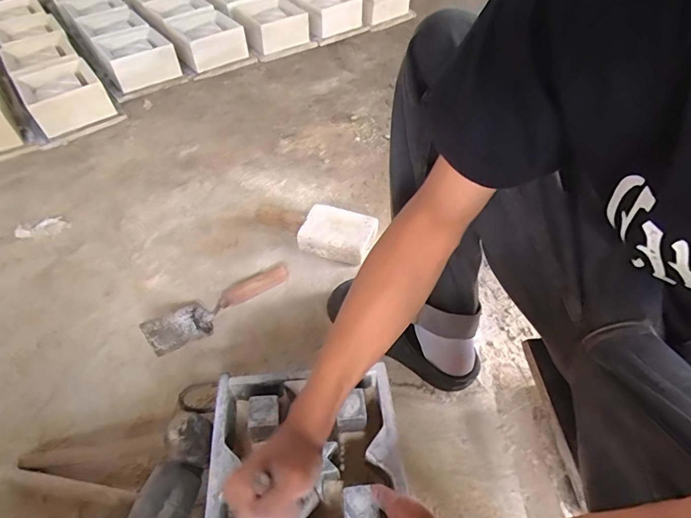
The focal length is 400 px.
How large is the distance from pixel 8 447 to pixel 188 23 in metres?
1.392

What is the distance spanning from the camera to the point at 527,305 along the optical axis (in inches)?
17.55

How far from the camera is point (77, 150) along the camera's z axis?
3.548 feet

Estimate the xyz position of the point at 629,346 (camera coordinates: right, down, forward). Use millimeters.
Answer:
(231, 71, 328)

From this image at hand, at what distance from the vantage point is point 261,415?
512 mm

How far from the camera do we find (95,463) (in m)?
0.582

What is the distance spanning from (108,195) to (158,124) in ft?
1.038

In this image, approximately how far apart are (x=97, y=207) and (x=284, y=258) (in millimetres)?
477

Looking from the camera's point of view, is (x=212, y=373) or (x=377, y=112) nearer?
(x=212, y=373)

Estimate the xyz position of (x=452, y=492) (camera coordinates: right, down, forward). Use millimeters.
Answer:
(151, 332, 572)

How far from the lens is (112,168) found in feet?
3.423

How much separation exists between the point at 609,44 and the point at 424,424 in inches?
22.13

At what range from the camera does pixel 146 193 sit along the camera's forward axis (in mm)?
966

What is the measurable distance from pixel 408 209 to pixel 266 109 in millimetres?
994

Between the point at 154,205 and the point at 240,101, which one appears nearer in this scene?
the point at 154,205

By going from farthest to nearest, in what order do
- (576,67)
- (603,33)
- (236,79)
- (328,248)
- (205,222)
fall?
(236,79) > (205,222) > (328,248) > (576,67) > (603,33)

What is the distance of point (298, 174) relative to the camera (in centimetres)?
101.9

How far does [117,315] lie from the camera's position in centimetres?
73.7

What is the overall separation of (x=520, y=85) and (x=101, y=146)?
1156mm

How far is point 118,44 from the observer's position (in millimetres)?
1289

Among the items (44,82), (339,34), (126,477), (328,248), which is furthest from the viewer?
(339,34)

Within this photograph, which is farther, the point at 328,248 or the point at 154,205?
the point at 154,205

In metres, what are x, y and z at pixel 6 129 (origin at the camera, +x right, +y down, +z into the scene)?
(-0.854, -0.327, 1.014)
